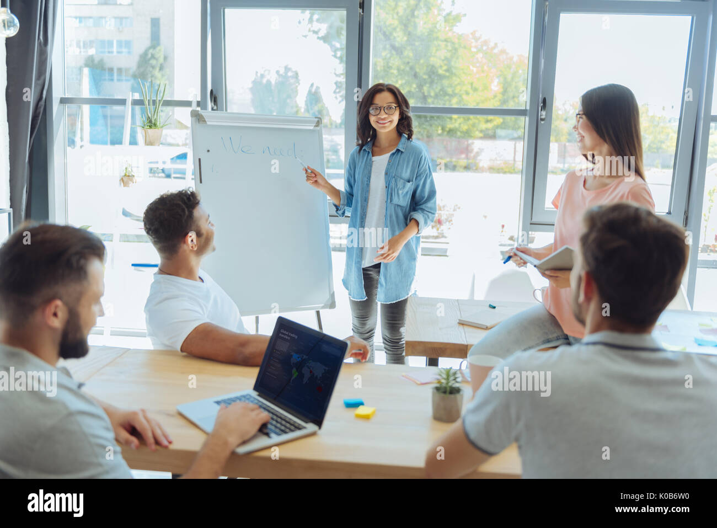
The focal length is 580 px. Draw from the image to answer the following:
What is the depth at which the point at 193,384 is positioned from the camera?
154 cm

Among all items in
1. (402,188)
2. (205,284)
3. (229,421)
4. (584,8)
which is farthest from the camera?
(584,8)

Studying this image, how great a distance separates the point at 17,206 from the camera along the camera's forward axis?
151 inches

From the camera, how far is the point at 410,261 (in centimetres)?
297

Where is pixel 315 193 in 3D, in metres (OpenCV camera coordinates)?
(-0.23, -0.38, 3.08)

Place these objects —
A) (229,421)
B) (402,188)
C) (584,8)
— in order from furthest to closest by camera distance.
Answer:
1. (584,8)
2. (402,188)
3. (229,421)

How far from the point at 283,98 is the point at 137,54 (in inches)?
42.6

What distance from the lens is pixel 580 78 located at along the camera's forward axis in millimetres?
3557

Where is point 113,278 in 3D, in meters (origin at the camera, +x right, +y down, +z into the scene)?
(-1.66, 0.10, 3.93)

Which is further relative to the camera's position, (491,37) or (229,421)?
(491,37)

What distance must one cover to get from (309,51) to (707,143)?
254 centimetres

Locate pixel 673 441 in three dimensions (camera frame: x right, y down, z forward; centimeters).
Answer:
(51, 28, 93)

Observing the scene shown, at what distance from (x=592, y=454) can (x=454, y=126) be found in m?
3.08

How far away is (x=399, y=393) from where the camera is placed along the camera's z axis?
153 cm

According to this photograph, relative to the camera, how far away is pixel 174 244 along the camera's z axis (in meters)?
1.88

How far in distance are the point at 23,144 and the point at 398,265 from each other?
2637mm

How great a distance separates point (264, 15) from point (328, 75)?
55cm

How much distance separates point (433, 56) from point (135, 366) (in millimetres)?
2809

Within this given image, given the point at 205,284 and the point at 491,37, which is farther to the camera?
the point at 491,37

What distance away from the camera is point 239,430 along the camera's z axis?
1.25 m

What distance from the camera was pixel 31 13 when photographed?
367 centimetres

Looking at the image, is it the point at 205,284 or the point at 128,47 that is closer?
the point at 205,284

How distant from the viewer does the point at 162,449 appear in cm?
124
